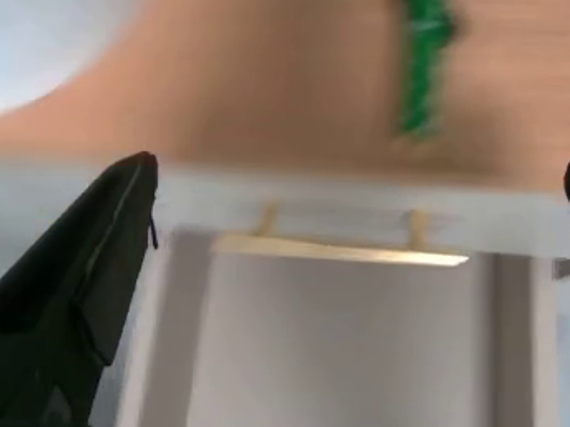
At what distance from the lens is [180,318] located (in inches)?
20.94

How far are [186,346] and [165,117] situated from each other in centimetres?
37.6

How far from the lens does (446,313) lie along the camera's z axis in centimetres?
56.5

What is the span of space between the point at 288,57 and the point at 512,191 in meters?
0.108

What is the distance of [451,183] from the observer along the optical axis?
0.676ft

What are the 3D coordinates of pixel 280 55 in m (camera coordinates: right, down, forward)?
(-0.002, -0.068, 0.232)

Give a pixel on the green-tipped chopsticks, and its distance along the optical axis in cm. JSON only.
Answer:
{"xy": [422, 55], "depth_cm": 20.9}

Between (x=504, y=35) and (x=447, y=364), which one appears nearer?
(x=504, y=35)

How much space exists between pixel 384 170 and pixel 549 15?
0.103 metres

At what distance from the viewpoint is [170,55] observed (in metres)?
0.236

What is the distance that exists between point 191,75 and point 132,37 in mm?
33

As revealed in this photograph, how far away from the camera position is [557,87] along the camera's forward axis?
21.3cm

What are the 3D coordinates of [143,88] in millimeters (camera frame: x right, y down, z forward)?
(-59, -53, 232)

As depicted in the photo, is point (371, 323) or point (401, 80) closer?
point (401, 80)

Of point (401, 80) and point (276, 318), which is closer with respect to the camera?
point (401, 80)

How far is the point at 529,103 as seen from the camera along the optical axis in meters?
0.213

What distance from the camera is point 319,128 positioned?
220 mm

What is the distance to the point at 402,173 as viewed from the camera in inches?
8.26
